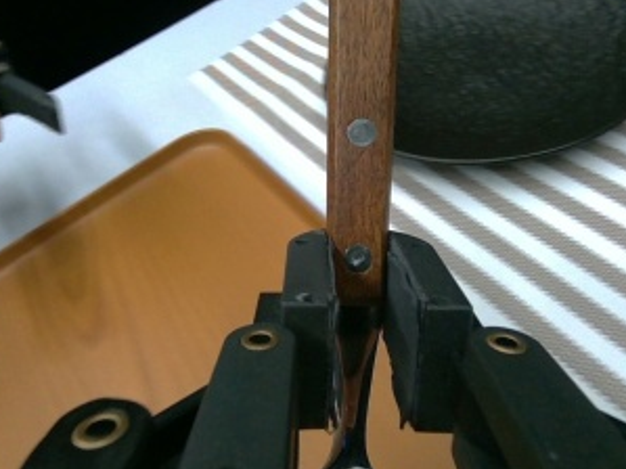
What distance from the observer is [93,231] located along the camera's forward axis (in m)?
0.32

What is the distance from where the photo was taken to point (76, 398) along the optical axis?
23.9 cm

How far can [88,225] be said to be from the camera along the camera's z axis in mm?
322

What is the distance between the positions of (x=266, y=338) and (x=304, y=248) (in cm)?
2.2

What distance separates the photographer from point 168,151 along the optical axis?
340mm

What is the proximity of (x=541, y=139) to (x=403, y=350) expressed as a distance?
8.57 inches

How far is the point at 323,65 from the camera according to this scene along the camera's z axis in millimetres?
378

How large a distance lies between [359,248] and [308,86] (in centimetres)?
30.5

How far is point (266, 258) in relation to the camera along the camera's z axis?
10.46 inches

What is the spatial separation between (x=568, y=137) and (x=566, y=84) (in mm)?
61

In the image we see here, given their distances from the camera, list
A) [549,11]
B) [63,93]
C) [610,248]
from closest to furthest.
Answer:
[610,248] → [549,11] → [63,93]

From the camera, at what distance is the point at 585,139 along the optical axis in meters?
0.24

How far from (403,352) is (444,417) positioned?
0.040ft

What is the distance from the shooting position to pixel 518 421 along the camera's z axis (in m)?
0.05

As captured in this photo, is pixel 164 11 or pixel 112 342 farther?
pixel 164 11

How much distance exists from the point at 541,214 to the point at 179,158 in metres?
0.25

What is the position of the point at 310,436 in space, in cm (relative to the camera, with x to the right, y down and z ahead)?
(-0.1, 8.9, 20.0)

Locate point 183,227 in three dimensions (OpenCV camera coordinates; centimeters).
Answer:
(-8.5, -0.5, 29.9)

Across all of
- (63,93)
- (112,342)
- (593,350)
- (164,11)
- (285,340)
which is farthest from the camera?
(164,11)

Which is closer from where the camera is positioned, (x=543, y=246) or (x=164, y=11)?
(x=543, y=246)

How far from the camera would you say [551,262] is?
227 mm

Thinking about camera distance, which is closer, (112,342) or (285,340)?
(285,340)

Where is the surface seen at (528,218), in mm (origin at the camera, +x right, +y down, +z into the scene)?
(116, -8, 245)
